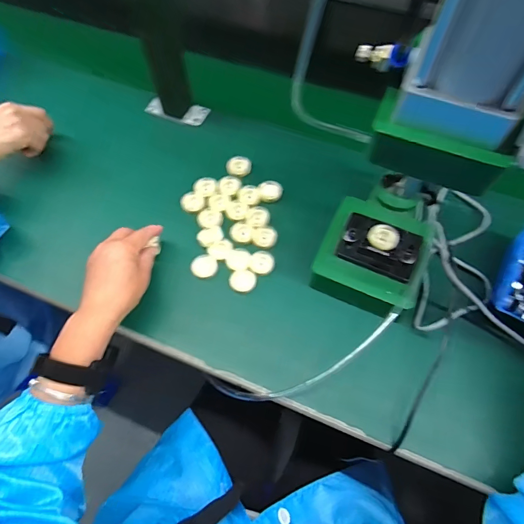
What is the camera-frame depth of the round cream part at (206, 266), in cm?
50.9
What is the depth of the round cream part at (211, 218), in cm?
54.3
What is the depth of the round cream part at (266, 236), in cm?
53.6
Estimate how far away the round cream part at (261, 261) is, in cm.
51.9
